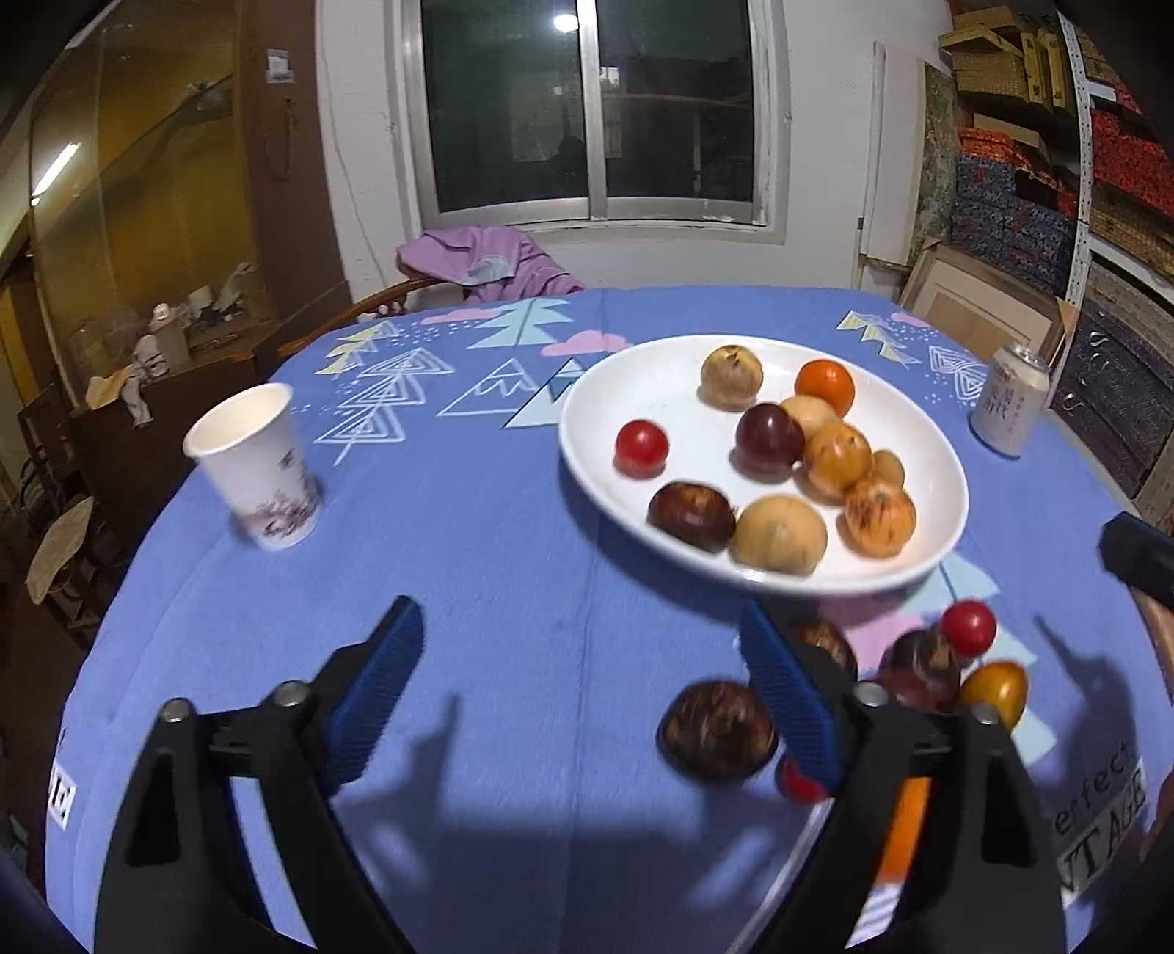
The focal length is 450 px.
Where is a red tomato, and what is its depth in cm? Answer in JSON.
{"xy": [642, 445], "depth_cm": 24.1}
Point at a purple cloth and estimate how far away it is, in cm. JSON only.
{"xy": [495, 263], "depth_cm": 94.3}
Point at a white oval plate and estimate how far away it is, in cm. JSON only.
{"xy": [654, 379], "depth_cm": 32.5}
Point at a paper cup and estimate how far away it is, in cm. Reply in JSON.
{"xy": [246, 445], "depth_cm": 18.5}
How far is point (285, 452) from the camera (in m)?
0.211
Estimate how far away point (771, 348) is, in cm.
33.3
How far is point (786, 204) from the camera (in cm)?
109.7
